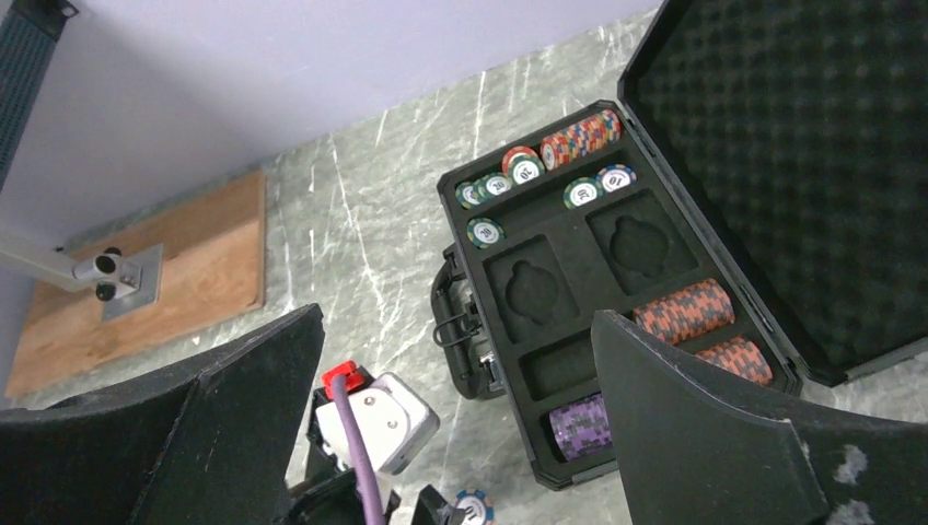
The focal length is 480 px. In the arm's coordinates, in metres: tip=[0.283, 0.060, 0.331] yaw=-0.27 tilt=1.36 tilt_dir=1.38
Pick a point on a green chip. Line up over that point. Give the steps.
Green chip: pixel (584, 190)
Spot straight below the gripper: (582, 427)
Gap right in the image ≈ 0.021 m
Gap up in the image ≈ 0.231 m
Image right, in the arm's axes = (cos(yaw), sin(yaw)) = (cos(-0.27), sin(-0.27)) = (0.964, -0.267)
Image up, in the arm's axes = (-sin(yaw), cos(yaw)) = (0.267, 0.964)
Move = gap right × image right + gap up × image up = 0.021 × (0.964, -0.267) + 0.231 × (0.267, 0.964) = (0.082, 0.217) m
New position = tip + move = (0.283, 0.060) + (0.082, 0.217) = (0.365, 0.277) m
Length of the move = √(0.082² + 0.217²) = 0.232 m
Lined up to begin with (within 0.02 m)? 0.232 ≥ 0.02, so no
